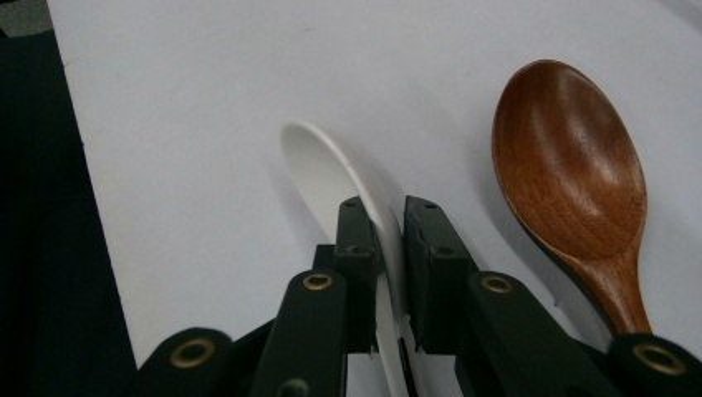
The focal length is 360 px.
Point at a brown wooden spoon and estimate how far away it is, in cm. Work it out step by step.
Pixel: (572, 174)
Opposite edges: (526, 229), (641, 171)
Apparent span = √((641 − 526)² + (229 − 171)²) = 129 px
Real span ≈ 3.8 cm
Depth = focal length × real span / apparent span = 360 × 3.8 / 129 = 10.6 cm
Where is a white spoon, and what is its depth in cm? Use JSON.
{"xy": [331, 169], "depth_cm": 11.5}
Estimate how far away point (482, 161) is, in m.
0.125
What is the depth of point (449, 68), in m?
0.142
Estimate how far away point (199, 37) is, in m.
0.167
